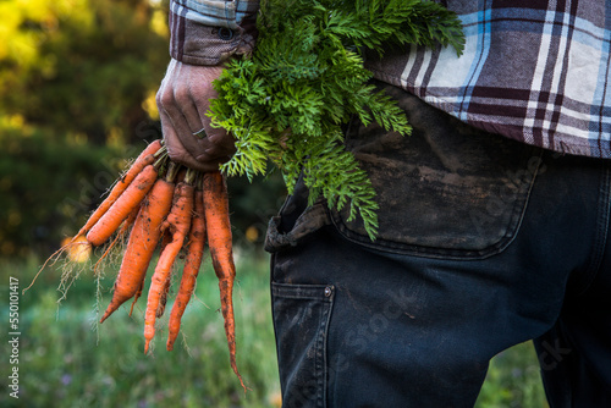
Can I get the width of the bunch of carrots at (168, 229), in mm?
Around 158 millimetres
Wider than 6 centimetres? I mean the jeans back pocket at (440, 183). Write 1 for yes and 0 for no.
1
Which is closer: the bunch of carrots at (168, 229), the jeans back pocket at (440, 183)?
The jeans back pocket
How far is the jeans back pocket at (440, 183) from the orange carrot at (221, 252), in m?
Around 0.234 metres
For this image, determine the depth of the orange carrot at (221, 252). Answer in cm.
Around 82.6 centimetres
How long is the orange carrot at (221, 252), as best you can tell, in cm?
Around 19.8 centimetres
